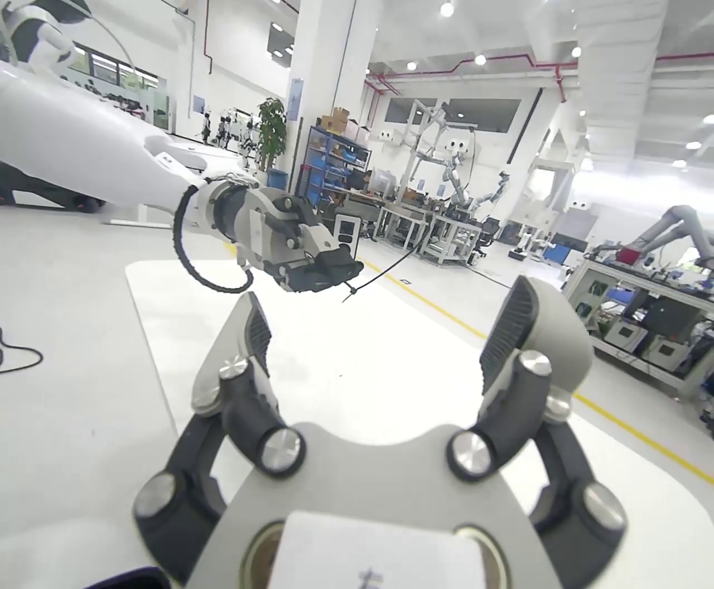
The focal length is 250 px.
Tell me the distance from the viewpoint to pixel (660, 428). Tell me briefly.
Roughly 1.8 meters from the viewpoint.

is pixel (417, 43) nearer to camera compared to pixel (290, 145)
No.

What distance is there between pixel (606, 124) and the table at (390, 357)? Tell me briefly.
Around 8.1 meters.

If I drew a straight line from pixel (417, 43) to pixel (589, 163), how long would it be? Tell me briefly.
Roughly 5.1 meters.

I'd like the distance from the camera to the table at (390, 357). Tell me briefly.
Depth: 0.5 meters.

